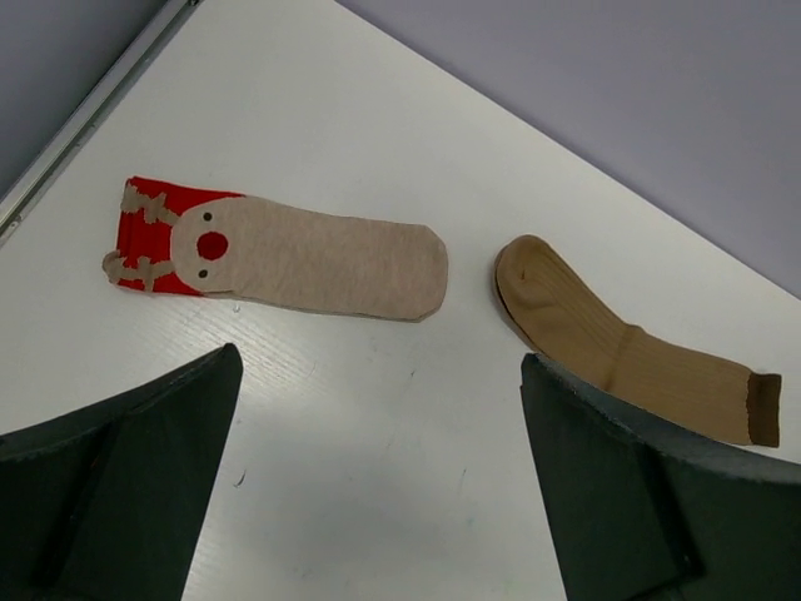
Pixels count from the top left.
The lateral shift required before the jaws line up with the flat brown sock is 20 cm right.
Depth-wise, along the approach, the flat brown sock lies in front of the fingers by 16 cm.
